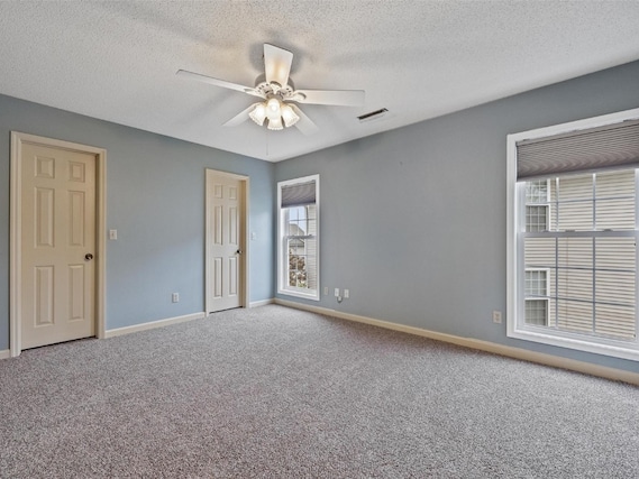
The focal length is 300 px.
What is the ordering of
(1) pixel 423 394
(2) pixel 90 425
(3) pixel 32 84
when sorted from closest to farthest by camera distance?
(2) pixel 90 425, (1) pixel 423 394, (3) pixel 32 84

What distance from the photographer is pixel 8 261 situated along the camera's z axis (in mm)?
2872

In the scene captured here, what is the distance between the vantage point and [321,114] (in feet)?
10.9

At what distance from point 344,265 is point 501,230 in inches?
79.9

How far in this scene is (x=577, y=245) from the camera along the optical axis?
2753mm

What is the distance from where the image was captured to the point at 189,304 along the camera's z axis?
13.9ft

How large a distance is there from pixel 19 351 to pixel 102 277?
948mm

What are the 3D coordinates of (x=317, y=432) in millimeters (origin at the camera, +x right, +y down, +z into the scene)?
(-14, 1126, 1769)

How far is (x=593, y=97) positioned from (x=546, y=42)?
0.83 m

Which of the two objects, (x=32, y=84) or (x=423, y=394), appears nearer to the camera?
(x=423, y=394)

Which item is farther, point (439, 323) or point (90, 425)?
point (439, 323)

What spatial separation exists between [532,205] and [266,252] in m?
3.80

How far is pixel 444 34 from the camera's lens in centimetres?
205

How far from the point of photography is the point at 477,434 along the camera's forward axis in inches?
69.2

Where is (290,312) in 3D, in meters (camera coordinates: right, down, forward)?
(-0.45, 1.11, 4.63)

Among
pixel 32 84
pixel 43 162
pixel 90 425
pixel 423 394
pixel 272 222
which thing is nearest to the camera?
pixel 90 425

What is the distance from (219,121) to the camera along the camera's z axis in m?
3.50

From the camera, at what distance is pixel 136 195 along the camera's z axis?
147 inches

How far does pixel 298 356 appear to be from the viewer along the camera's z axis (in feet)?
9.57

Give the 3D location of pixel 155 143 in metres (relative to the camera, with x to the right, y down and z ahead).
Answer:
(-2.12, -1.25, 3.90)

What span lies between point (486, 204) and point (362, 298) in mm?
1926

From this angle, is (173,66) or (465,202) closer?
(173,66)

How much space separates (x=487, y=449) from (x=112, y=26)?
340cm
